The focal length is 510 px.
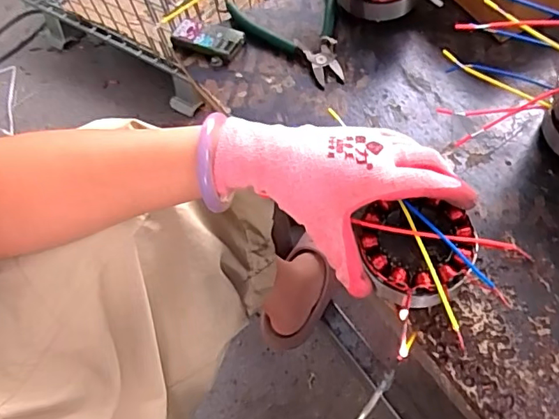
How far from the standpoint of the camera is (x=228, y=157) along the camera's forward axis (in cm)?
34.8

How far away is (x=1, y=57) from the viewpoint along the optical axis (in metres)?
1.435

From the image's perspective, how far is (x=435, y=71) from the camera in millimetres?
476

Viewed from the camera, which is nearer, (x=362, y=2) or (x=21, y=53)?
(x=362, y=2)

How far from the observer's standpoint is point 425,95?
46.7 cm

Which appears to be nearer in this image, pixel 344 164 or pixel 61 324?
pixel 344 164

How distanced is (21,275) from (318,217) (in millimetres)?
220

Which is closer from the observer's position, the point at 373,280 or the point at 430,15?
the point at 373,280

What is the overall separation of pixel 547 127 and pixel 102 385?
1.392ft

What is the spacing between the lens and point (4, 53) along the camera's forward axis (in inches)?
57.51

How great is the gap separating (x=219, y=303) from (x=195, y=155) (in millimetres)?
189

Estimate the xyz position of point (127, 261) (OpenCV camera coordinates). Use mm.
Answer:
(-112, 39, 418)

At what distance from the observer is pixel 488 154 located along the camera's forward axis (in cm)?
42.6

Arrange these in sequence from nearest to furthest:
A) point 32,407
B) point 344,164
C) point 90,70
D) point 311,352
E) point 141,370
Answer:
point 344,164 < point 32,407 < point 141,370 < point 311,352 < point 90,70

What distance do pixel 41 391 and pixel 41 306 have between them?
62mm

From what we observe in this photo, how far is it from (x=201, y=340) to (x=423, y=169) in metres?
0.277

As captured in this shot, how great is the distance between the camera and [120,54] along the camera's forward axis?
1418mm

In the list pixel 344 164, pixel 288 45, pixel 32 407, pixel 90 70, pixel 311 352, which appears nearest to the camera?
pixel 344 164

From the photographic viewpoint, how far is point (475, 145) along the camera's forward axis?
1.414 feet

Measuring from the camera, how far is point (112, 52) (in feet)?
4.605

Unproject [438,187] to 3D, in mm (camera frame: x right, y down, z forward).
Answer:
(111, -16, 342)

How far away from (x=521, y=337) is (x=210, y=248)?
0.273m

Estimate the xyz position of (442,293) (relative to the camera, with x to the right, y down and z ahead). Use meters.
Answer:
(0.112, 0.057, 0.336)
